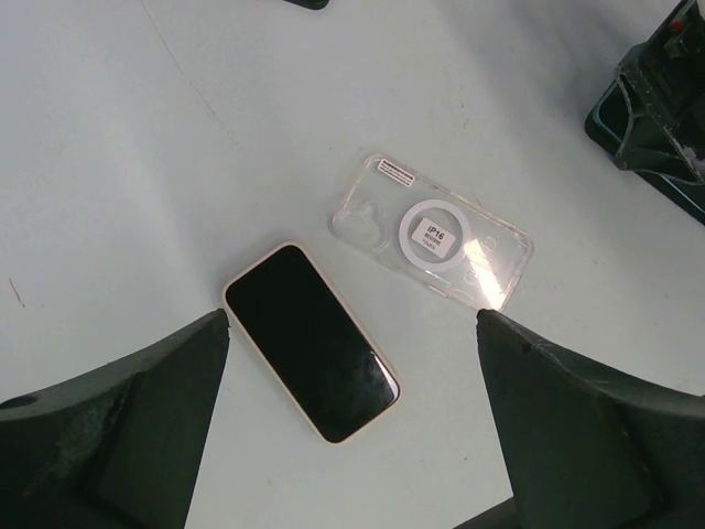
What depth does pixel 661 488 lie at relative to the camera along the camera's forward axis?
0.062 metres

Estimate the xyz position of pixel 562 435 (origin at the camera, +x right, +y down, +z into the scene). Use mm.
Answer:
(43, 35, 88)

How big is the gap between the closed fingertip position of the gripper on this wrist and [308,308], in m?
0.180

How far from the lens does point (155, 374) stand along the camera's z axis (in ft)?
0.312

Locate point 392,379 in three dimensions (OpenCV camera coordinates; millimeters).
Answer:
(28, 85, 327)

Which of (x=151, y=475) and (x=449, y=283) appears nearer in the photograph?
(x=151, y=475)

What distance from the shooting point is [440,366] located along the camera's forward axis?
339mm

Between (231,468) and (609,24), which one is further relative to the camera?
(609,24)

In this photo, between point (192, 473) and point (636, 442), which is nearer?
point (636, 442)

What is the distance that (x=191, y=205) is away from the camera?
0.337m

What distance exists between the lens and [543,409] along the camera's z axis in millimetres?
97

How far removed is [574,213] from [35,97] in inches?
17.31

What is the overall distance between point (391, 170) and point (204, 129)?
0.499 ft

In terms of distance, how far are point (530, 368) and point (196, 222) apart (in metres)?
0.293

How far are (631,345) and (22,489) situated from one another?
0.395 metres

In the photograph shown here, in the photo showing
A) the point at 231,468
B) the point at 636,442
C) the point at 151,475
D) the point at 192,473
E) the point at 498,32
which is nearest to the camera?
the point at 636,442

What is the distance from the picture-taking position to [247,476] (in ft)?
1.081

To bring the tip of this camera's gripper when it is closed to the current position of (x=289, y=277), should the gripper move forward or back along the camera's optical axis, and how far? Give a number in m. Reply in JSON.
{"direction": "forward", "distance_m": 0.177}

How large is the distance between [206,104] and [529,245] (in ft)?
0.925

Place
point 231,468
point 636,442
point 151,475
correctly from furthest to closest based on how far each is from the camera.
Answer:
point 231,468 > point 151,475 > point 636,442

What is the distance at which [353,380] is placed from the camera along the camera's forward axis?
32.5 centimetres

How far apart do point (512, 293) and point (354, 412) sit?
156mm

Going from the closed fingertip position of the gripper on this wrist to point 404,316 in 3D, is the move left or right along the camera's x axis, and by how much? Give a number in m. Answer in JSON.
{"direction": "right", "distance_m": 0.040}

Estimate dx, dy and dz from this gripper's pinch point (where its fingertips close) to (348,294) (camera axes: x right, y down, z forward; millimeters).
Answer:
(-4, 3, 189)

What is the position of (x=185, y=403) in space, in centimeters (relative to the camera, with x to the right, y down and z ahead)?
(-4.5, 3.5, 11.2)

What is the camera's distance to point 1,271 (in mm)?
328

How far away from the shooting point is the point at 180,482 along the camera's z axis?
0.355 feet
